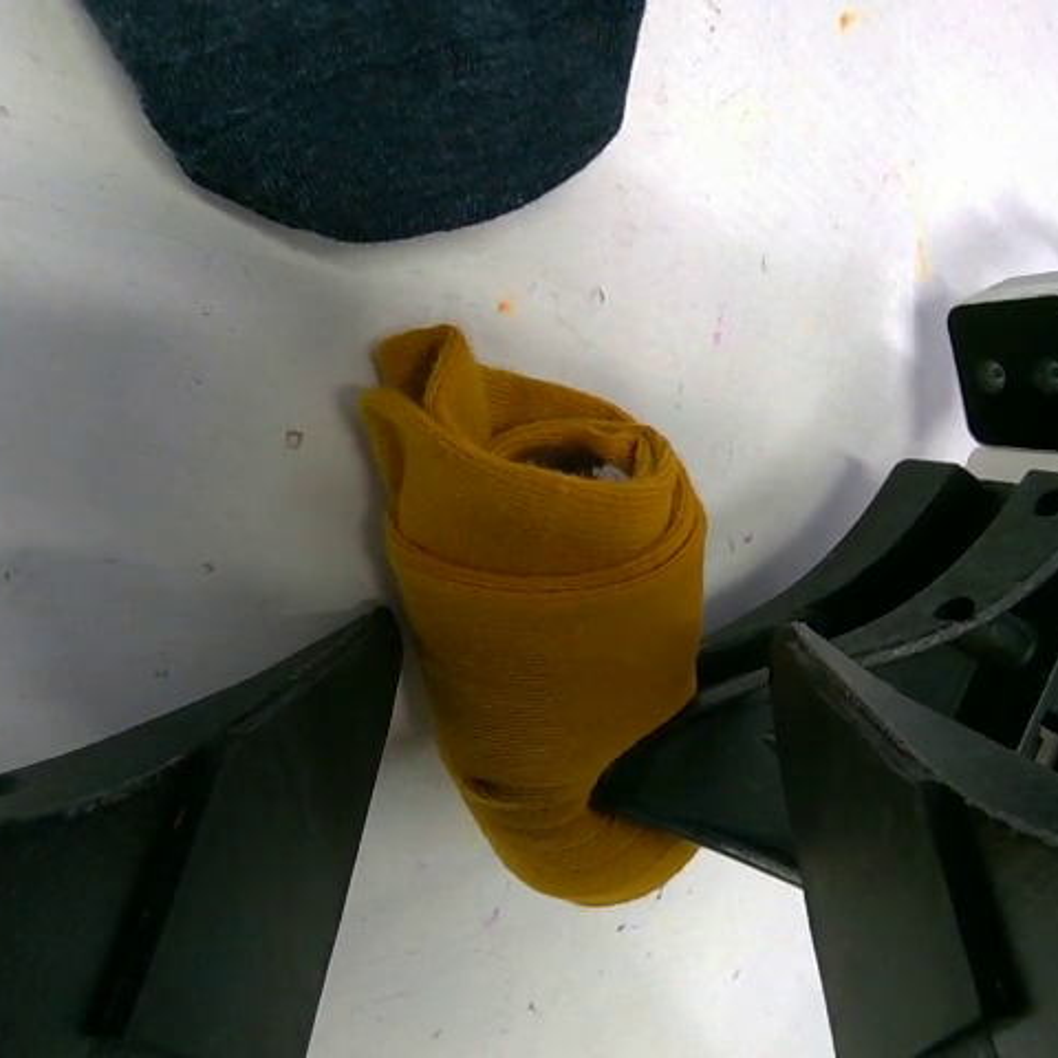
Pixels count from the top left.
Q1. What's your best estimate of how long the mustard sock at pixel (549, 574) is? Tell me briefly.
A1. Maybe 102 millimeters.

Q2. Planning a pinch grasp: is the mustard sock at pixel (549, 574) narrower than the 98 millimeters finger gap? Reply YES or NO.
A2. YES

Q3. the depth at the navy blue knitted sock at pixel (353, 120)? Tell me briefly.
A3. I'd say 111 millimeters.

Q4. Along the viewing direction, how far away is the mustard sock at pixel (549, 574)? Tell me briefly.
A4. About 132 millimeters.

